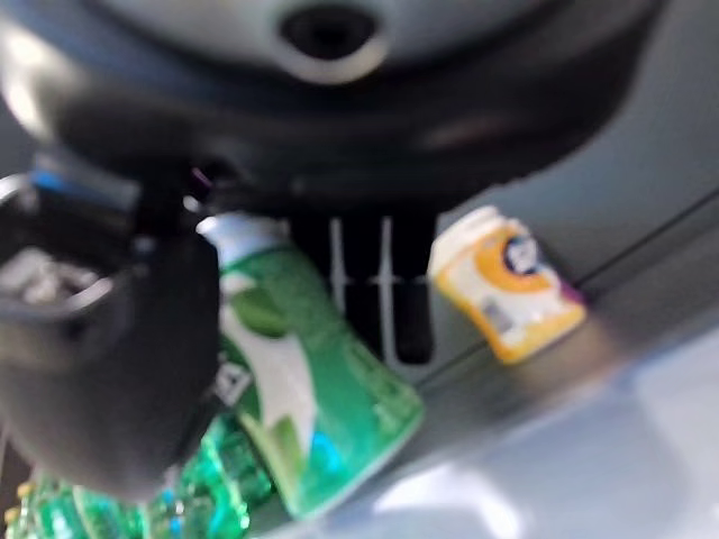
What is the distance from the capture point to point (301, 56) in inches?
1.73

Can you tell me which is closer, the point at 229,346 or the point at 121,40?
the point at 121,40

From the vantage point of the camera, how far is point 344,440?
85mm

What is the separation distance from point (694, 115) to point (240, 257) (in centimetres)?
30.2

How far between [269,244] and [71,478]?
7.0cm

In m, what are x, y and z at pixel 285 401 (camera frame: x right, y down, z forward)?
(-0.019, 0.031, 0.087)

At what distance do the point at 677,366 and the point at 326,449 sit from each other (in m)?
0.076

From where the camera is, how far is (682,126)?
0.225m

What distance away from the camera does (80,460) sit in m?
0.068

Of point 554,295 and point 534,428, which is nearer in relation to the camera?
point 534,428

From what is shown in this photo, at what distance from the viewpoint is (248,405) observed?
0.087 meters

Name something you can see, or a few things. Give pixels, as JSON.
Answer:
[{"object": "small orange-yellow jar", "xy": [510, 288]}, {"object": "green jar", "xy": [309, 389]}]

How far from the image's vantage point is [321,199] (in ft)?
0.223

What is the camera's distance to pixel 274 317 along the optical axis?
9.3cm

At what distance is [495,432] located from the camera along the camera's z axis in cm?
8.3

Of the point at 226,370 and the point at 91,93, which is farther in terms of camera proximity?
the point at 226,370

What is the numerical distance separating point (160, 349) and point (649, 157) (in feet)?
1.030

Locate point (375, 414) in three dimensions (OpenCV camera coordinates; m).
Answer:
(0.005, 0.035, 0.089)
